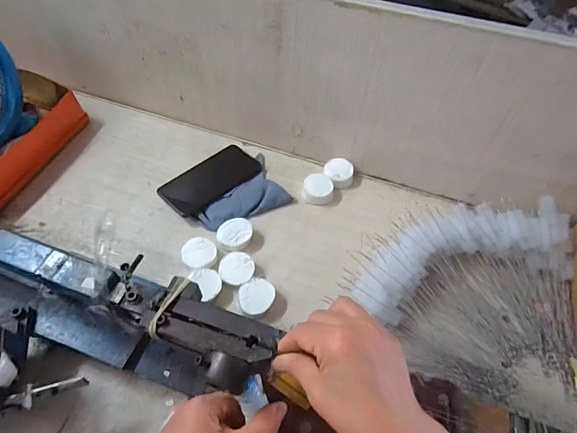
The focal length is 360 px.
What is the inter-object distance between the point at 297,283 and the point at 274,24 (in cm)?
35.2

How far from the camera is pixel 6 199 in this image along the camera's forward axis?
55.1 cm

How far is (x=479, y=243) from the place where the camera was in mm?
504

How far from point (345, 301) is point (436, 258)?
246mm

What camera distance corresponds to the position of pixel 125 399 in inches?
16.54

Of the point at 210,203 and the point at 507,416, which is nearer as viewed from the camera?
the point at 507,416

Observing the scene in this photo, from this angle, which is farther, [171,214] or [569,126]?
[171,214]

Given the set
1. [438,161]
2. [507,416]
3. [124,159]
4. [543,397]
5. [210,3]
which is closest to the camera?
[507,416]

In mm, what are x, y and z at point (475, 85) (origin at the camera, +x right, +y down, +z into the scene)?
(235, -165, 452)

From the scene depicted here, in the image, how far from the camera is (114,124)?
67.1 centimetres

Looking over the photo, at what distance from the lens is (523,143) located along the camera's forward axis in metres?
0.49

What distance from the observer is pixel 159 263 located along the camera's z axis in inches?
20.23

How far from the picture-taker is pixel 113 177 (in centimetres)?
60.4

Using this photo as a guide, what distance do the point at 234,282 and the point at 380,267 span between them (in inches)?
7.58

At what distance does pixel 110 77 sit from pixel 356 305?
2.015 feet

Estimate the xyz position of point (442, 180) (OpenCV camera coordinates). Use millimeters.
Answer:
(251, -58, 584)

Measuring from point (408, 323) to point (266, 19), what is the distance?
1.446ft

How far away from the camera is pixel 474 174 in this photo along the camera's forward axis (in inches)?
21.77

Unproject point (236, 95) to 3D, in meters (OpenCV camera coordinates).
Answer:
(-0.085, -0.198, 0.596)

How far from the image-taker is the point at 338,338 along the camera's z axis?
0.25m

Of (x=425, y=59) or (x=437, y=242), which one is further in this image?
(x=437, y=242)

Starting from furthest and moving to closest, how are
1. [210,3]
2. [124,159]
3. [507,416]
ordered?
1. [124,159]
2. [210,3]
3. [507,416]

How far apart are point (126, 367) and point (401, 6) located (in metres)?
0.51
